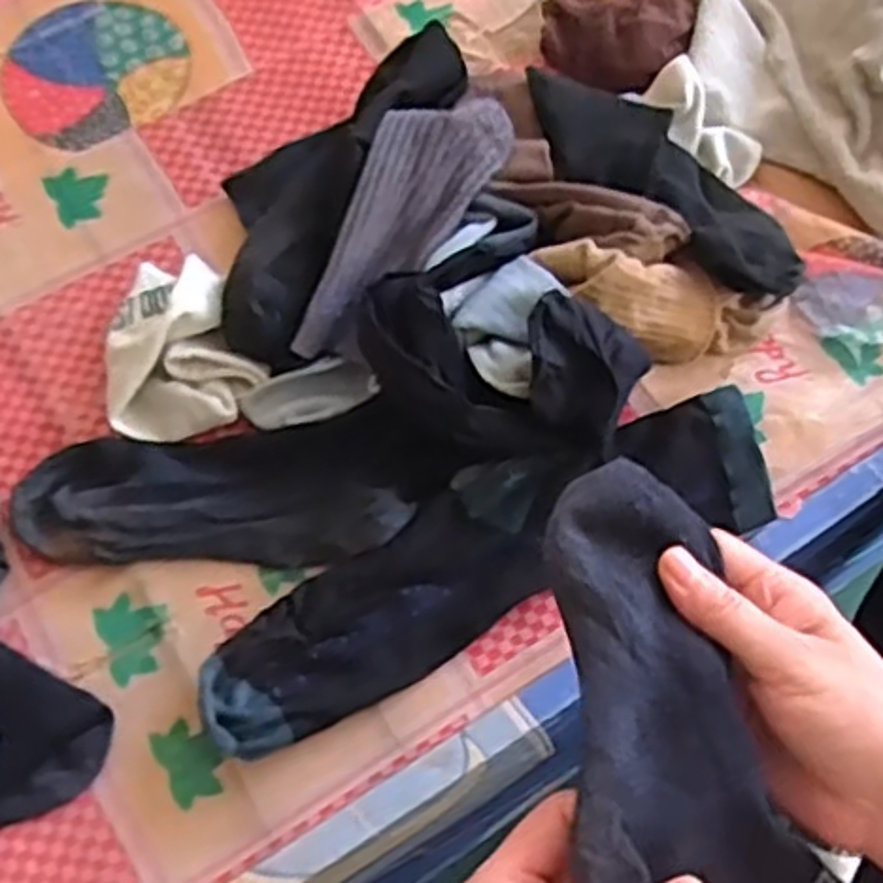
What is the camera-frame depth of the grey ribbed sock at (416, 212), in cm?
54.9
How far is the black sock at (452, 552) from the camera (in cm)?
51.8
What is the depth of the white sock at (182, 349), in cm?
54.8
